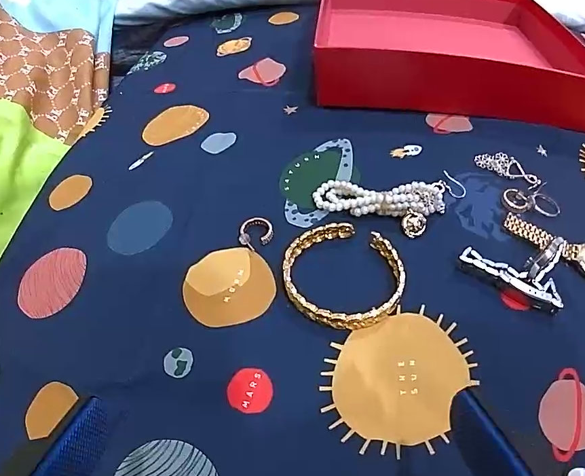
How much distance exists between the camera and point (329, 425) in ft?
0.51

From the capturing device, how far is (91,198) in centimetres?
25.5

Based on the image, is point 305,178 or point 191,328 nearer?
point 191,328

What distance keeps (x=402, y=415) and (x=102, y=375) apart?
13.5 centimetres

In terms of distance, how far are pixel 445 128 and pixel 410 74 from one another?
1.76 inches

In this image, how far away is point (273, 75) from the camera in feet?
1.12

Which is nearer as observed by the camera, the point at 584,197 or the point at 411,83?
the point at 584,197

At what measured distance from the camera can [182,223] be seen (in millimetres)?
231

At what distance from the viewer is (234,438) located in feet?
0.50

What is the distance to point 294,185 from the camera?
0.801 ft

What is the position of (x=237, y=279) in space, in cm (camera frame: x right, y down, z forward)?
(-2.7, 2.0, 20.4)

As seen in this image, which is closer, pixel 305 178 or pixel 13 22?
pixel 305 178

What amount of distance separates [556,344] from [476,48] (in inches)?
12.60

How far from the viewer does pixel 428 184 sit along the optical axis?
23.5 centimetres

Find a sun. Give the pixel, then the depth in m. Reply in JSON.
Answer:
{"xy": [402, 383], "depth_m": 0.163}

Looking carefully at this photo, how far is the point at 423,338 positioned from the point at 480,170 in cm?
12.9

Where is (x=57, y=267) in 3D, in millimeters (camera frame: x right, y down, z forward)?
(-138, 15, 217)

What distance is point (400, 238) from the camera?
21.4cm
